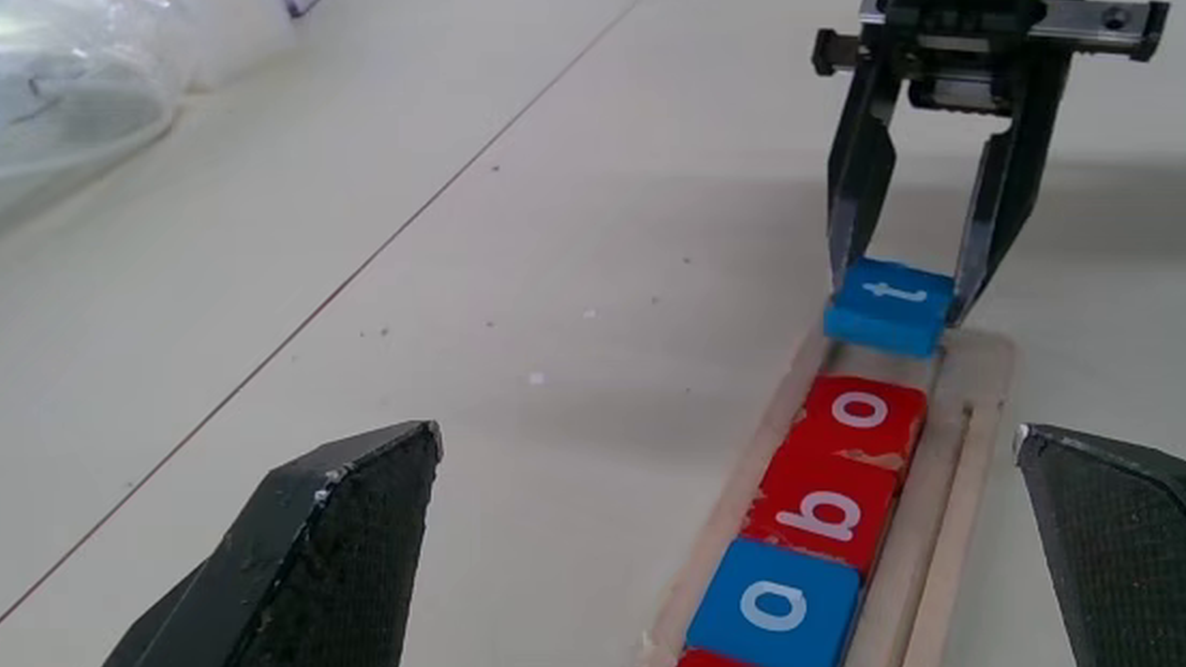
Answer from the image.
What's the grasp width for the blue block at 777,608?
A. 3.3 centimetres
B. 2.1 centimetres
A
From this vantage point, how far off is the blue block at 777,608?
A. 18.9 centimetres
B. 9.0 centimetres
A
